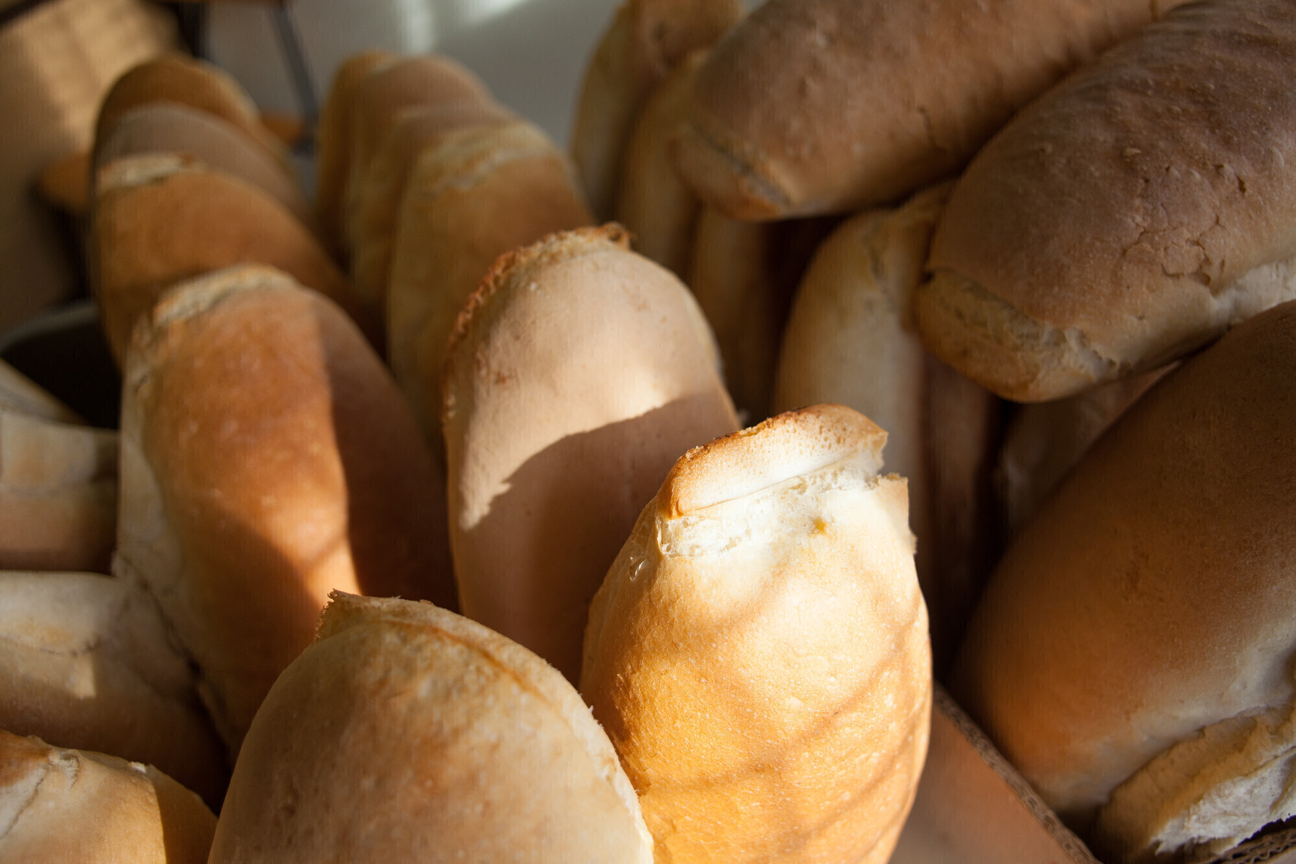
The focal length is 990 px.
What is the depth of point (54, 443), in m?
0.28
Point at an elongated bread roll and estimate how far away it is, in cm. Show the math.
Position in the image: (267, 478)
Edge pixels: (236, 750), (243, 268)
Size in pixels = sqrt((243 - 236)**2 + (750 - 268)**2) = 482 px
Real size ~ 12.5 cm
Distance = focal length * real size / size in pixels = 990 * 12.5 / 482 = 25.7 cm
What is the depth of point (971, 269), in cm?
23.0
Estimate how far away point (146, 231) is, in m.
0.31
